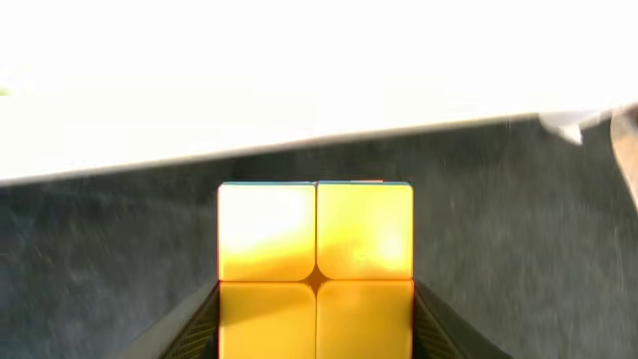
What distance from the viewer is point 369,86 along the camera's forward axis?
212 mm

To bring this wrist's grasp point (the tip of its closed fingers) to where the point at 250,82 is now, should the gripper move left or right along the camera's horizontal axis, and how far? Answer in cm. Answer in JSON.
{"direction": "left", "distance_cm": 4.2}

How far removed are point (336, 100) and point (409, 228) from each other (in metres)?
0.139

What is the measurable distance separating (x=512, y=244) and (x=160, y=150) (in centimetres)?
28.9

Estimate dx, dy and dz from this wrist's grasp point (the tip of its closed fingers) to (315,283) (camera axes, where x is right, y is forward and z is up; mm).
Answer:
(-1, -18, 5)

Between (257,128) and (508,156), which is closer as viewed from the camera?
(257,128)

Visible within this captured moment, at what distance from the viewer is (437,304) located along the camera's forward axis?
7.5 cm

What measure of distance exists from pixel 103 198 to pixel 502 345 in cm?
34.9

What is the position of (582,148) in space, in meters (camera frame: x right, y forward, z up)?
(0.259, 0.316, 0.034)

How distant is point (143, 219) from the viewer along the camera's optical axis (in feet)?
0.878

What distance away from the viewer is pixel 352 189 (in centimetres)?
8.3

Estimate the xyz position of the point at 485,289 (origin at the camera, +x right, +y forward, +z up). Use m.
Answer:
(0.142, 0.273, -0.090)

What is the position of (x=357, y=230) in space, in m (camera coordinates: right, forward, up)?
(0.010, 0.082, -0.012)

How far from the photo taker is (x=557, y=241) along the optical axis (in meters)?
0.289

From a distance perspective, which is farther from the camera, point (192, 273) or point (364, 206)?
point (192, 273)

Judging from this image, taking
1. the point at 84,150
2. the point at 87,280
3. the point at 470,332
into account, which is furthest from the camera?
the point at 87,280

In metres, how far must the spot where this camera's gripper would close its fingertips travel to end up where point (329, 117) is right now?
0.126

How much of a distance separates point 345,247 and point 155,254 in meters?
0.230

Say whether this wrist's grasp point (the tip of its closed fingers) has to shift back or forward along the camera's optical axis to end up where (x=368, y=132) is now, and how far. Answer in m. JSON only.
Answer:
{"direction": "forward", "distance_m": 0.105}

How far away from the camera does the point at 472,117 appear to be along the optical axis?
8.32 inches

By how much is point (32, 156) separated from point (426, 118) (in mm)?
233

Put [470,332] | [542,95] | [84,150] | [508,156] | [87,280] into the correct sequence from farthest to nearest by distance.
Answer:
[508,156], [87,280], [542,95], [84,150], [470,332]

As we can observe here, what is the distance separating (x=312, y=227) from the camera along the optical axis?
0.082 m

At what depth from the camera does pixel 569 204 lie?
29.9 cm

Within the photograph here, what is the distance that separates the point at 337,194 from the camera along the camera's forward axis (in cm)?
8.3

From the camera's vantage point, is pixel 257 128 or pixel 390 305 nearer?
pixel 390 305

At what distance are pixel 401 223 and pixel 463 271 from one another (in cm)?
22.8
